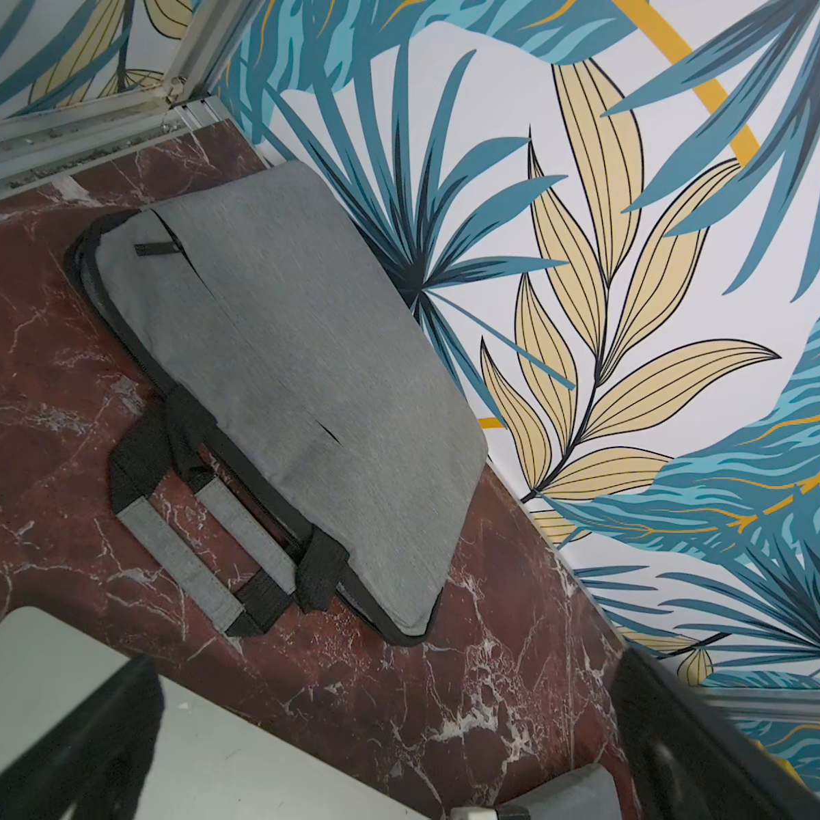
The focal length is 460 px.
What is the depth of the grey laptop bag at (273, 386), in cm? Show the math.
Real size ≈ 33.2 cm
Opposite edges: (215, 187), (334, 594)
Apparent size = sqrt((334 - 215)^2 + (594 - 187)^2) = 424 px
Depth = focal length * real size / apparent size = 460 * 33.2 / 424 = 36.0 cm
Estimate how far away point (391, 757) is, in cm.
38.9
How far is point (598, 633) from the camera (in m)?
0.730
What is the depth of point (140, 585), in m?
0.295
